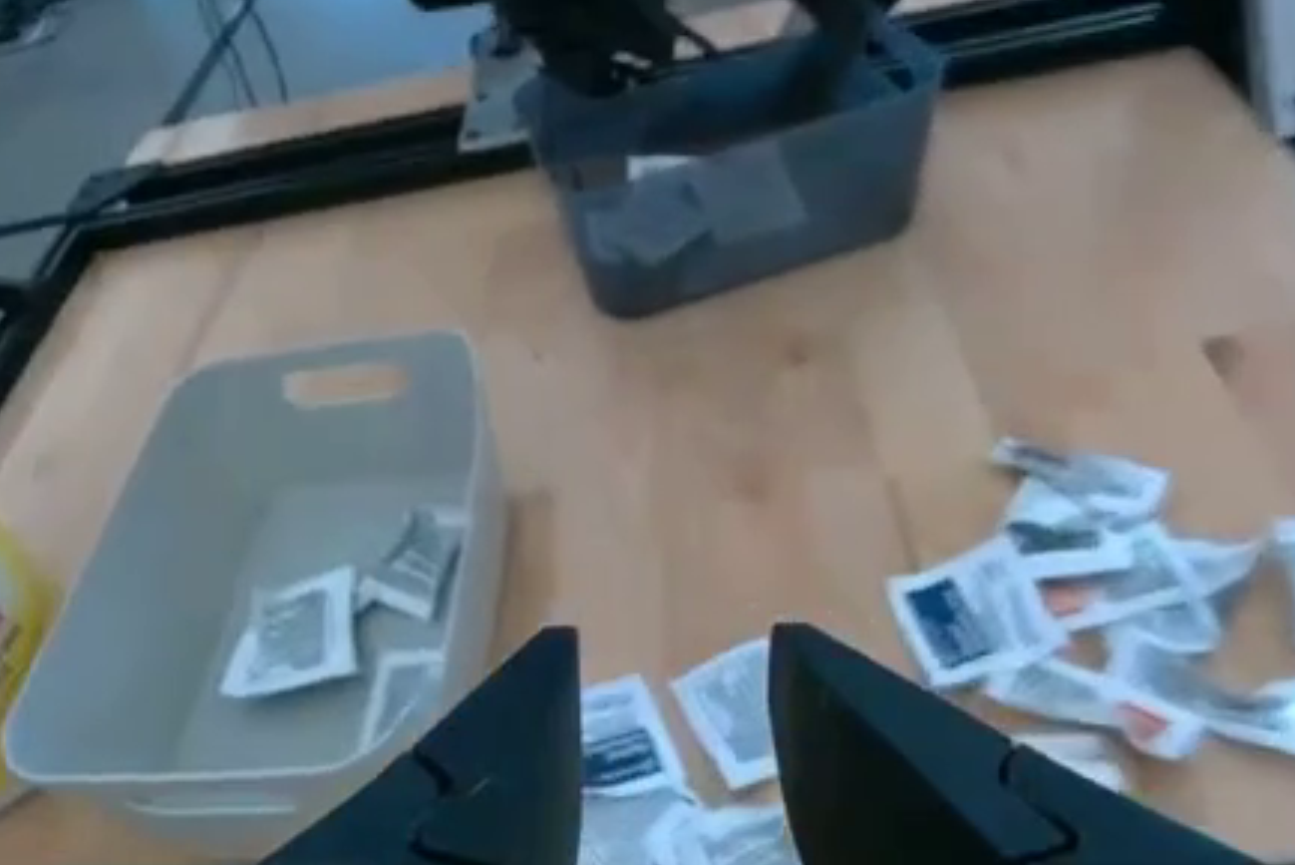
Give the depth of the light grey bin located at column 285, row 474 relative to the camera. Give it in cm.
45.1
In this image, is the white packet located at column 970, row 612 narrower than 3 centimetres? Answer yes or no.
No.
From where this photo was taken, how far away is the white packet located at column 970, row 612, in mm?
346
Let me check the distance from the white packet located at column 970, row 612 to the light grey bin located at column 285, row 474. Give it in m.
0.300
